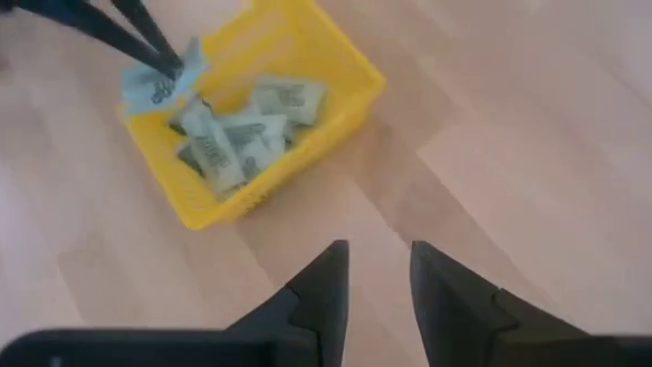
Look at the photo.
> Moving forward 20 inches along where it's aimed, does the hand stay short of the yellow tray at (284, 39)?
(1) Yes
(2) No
2
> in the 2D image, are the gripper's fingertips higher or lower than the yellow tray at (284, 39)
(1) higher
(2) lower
2
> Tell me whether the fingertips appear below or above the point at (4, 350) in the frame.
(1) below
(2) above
2
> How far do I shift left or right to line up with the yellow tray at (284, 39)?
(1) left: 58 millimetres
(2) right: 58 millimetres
1
